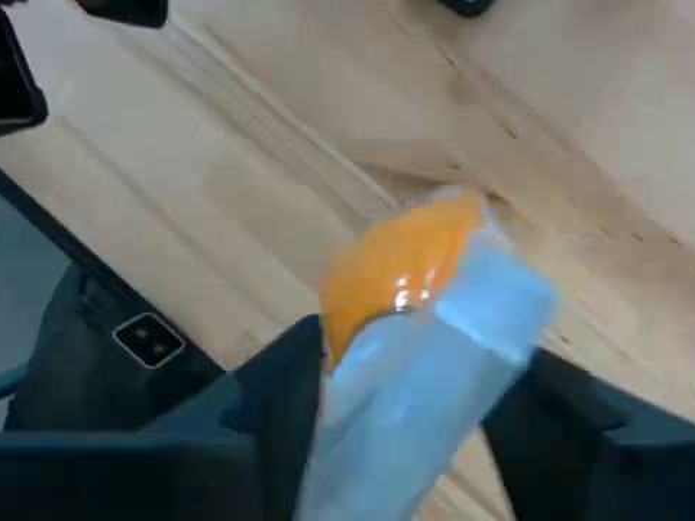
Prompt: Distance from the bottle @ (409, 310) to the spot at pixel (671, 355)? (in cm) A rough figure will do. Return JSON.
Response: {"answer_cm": 29}

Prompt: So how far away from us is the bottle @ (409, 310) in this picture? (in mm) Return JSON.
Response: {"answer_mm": 93}

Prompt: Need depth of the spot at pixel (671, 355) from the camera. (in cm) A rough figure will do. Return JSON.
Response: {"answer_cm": 30}

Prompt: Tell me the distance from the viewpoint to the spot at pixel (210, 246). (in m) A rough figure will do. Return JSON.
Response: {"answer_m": 0.38}

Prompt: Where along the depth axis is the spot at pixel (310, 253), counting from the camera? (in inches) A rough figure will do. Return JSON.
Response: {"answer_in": 14}

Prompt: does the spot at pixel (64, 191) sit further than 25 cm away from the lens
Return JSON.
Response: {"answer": true}

